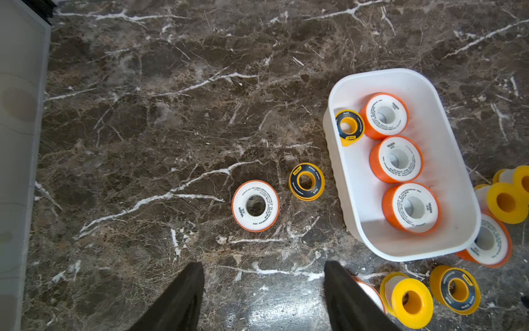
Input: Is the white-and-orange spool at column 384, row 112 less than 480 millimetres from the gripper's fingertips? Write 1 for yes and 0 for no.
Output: 1
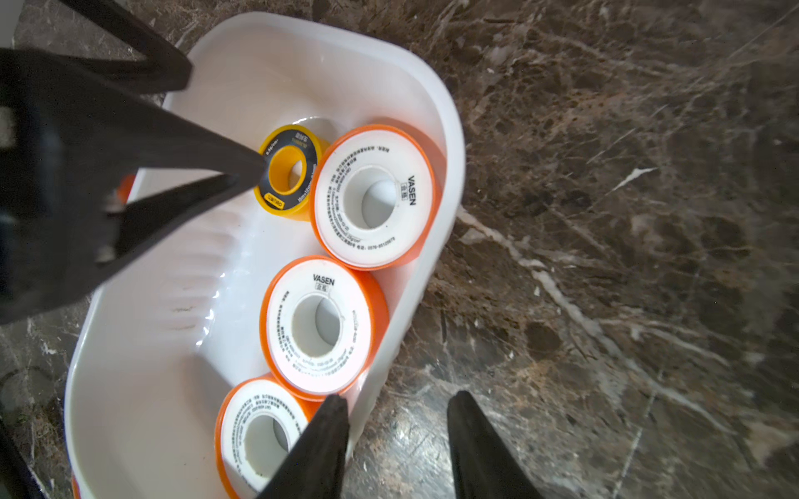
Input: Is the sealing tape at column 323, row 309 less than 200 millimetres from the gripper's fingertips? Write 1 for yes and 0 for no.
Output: 1
